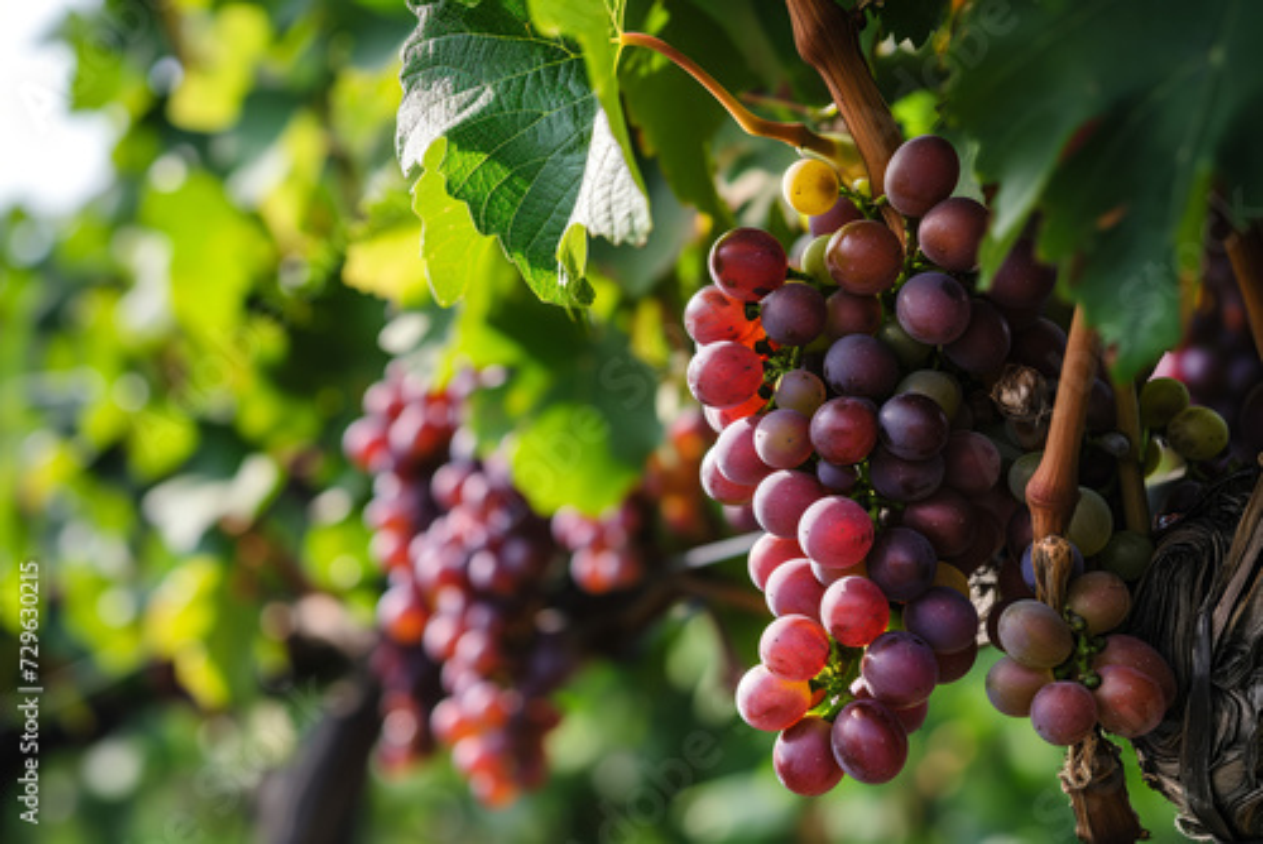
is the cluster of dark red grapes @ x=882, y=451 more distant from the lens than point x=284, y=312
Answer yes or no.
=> No
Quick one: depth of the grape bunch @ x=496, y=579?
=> 0.696 metres
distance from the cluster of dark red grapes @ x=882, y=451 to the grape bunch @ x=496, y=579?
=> 0.351 metres
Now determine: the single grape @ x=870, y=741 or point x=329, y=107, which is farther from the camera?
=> Point x=329, y=107
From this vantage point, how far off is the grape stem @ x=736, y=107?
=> 0.396 metres
